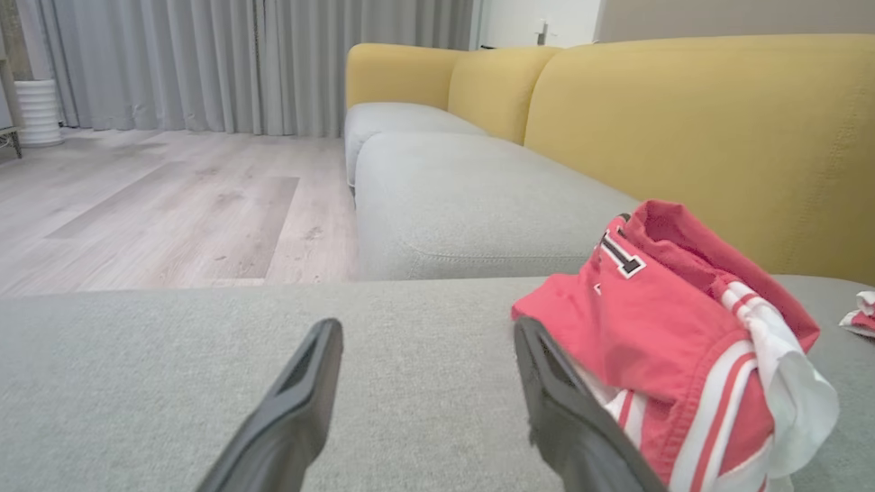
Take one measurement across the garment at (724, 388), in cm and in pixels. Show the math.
Actual span ≈ 15.2 cm
Opposite edges: (598, 243), (795, 470)
Span in the image = √((795 − 598)² + (470 − 243)²) = 301 px
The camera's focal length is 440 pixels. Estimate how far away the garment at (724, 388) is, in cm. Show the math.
Depth = focal length × actual span ÷ span in the image = 440 × 15.2 ÷ 301 = 22.2 cm
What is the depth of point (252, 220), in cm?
163.1
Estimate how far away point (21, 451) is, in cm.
21.1
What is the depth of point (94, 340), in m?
0.305
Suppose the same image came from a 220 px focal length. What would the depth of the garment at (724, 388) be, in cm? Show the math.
Depth = focal length × actual span ÷ span in the image = 220 × 15.2 ÷ 301 = 11.1 cm
